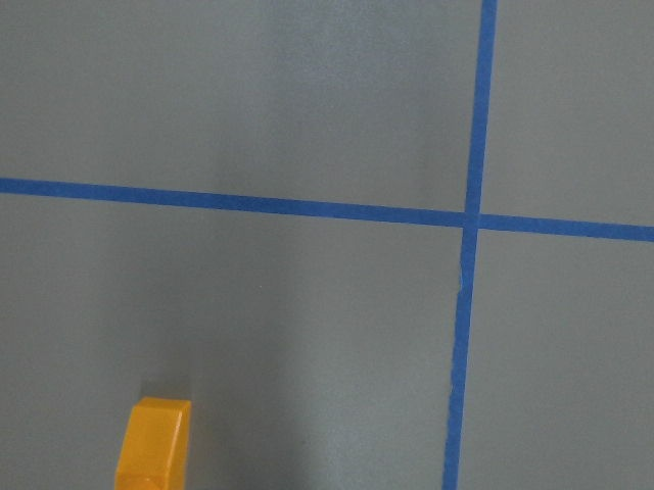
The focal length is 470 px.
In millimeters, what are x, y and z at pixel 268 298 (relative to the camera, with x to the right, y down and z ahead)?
(-39, 36, 306)

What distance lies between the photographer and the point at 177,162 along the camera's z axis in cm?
30.4

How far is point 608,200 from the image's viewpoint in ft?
1.007

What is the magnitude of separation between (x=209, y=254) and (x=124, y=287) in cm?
5.9

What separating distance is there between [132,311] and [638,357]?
331 mm

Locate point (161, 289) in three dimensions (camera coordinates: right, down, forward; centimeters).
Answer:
(-10.7, 3.0, 30.5)

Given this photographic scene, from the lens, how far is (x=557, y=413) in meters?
0.308

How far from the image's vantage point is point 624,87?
0.306m

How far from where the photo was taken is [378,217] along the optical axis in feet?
1.003

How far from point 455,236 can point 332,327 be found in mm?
99

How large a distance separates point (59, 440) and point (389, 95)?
0.310 m

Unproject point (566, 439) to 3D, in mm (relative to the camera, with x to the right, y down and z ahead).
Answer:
(156, 128, 308)

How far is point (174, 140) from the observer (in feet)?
0.997

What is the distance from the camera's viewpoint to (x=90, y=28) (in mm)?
302

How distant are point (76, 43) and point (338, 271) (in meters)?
0.223

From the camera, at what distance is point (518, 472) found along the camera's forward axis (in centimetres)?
30.8

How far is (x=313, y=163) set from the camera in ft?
1.000

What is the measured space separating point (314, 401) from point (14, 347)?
0.197m
